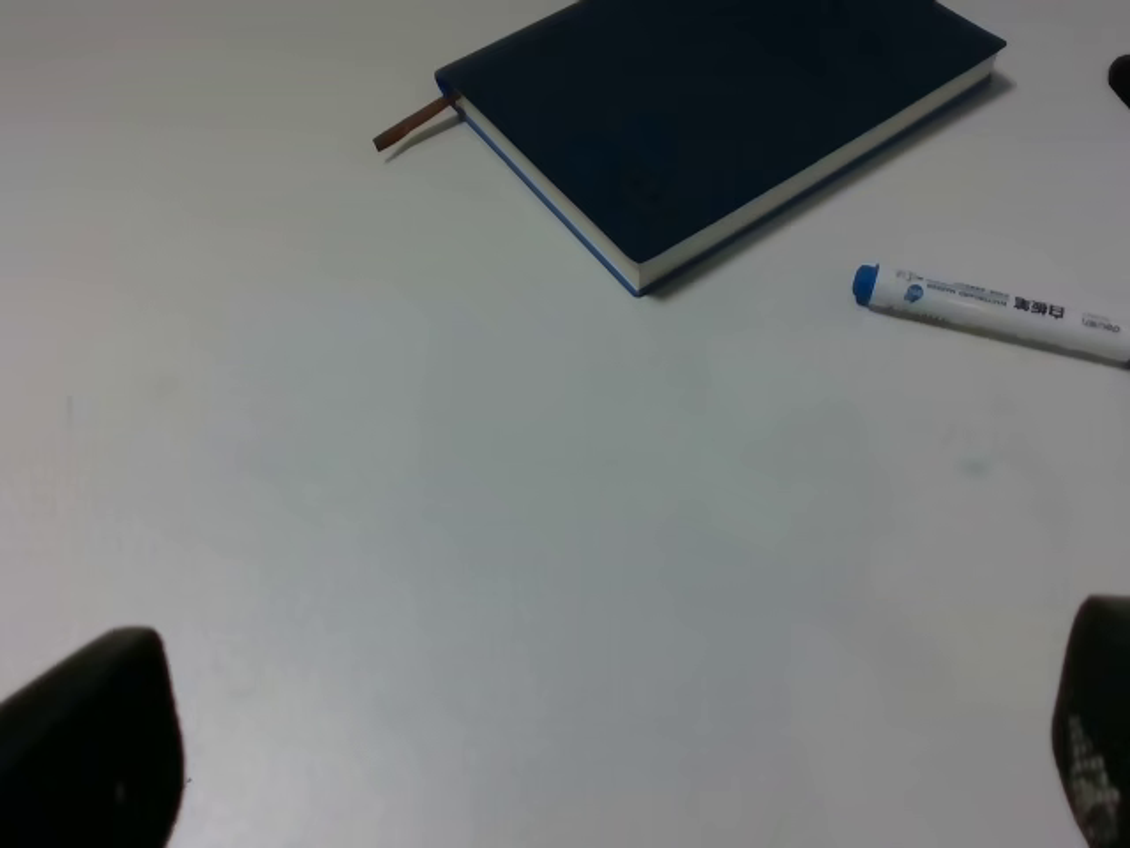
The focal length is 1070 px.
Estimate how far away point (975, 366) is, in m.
0.422
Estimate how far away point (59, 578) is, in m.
0.385
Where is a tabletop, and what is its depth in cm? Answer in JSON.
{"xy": [444, 530], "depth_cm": 39.0}
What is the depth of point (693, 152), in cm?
46.3
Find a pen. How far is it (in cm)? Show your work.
Position in the image: (991, 310)
Opposite edges: (988, 335), (998, 291)
Span in the image = √((998 - 988)² + (335 - 291)²) = 45 px
Actual span ≈ 1.7 cm
Distance from the camera = focal length · actual span / span in the image = 1070 · 1.7 / 45 = 40.4 cm
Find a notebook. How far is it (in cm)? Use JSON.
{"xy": [708, 115], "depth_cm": 47.6}
